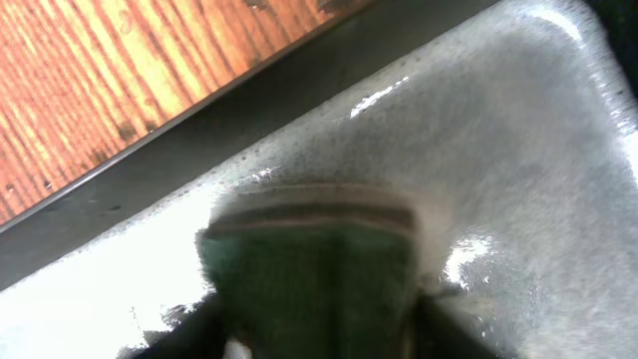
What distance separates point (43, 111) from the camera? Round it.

~0.10 metres

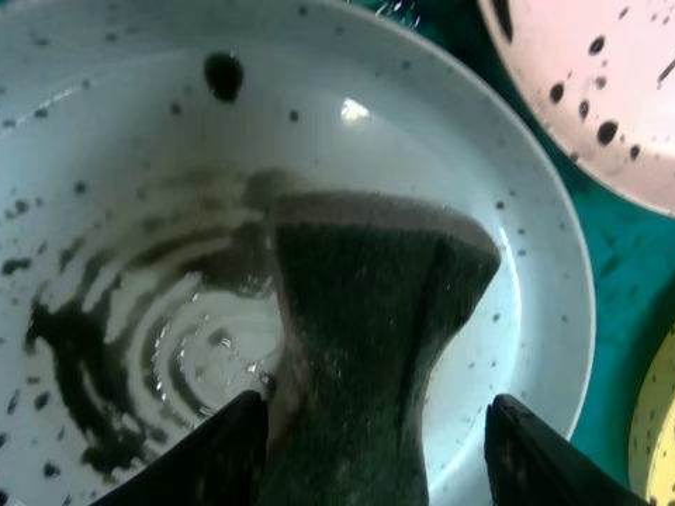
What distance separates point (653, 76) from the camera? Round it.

~0.11 metres

